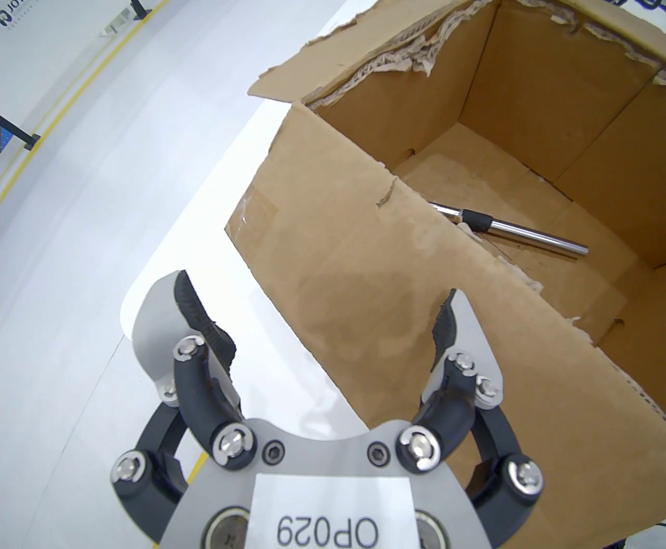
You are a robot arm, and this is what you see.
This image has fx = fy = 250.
### Estimate the extra distance from the camera to the surface at 170,173 compared with the surface at 408,428. Use cm. Reply in plain English.
121.8 cm.

### Estimate the extra distance from the camera to the surface at 183,65 compared with the surface at 452,179. Use cm. Reply in plain English.
127.2 cm.

### Estimate the extra distance from the camera to the surface at 449,211 compared with the surface at 158,490. Use cm. Reply in plain English.
21.1 cm.

### From the viewpoint of this shot, is the surface at 411,406 under 20 cm away?
yes

